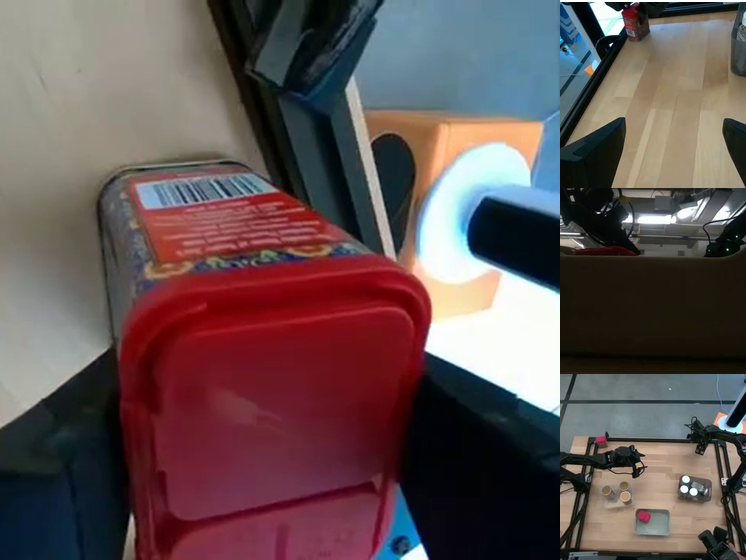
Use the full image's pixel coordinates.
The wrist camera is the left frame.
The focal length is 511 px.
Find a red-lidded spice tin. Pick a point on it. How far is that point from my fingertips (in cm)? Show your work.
Where the fingertips would meet: at (255, 367), depth ≈ 10.9 cm
Red-lidded spice tin: at (246, 358), depth ≈ 7.2 cm
Ahead = object depth - fingertip depth = 7.2 - 10.9 = -3.7 cm
Right of the fingertips ≈ -0.5 cm
Down from the fingertips ≈ -0.7 cm
Distance = √(ahead² + right² + down²) = √((-3.7)² + (-0.5)² + (-0.7)²) = 3.8 cm
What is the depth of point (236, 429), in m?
0.076
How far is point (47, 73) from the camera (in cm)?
12.1
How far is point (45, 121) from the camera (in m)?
0.125
